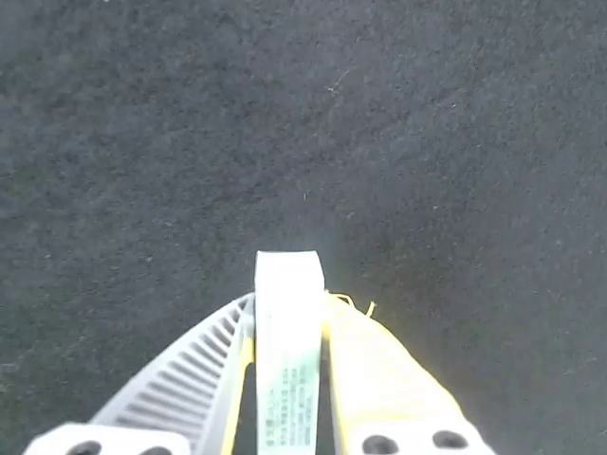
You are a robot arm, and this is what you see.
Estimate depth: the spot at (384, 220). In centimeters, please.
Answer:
20.5
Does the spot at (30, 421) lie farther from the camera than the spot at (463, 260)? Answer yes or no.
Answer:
no
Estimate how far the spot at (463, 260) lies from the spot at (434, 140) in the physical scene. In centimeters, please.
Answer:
6.4
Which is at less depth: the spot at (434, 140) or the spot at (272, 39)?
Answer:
spot at (272, 39)
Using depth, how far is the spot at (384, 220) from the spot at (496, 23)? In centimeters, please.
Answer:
10.2
